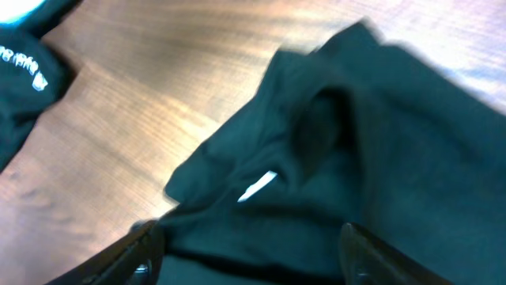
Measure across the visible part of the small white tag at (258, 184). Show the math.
True span ~ 3.9 cm
Edge pixels: (238, 201), (274, 172)
Span in pixels = sqrt((274 - 238)**2 + (201 - 172)**2) = 46 px
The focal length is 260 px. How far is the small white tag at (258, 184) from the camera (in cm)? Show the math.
Depth = focal length * true span / span in pixels = 260 * 3.9 / 46 = 22.0 cm
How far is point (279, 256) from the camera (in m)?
0.205
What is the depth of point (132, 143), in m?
0.256
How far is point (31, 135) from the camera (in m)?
0.297
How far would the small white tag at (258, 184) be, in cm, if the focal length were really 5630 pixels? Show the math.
Depth = focal length * true span / span in pixels = 5630 * 3.9 / 46 = 477.3 cm
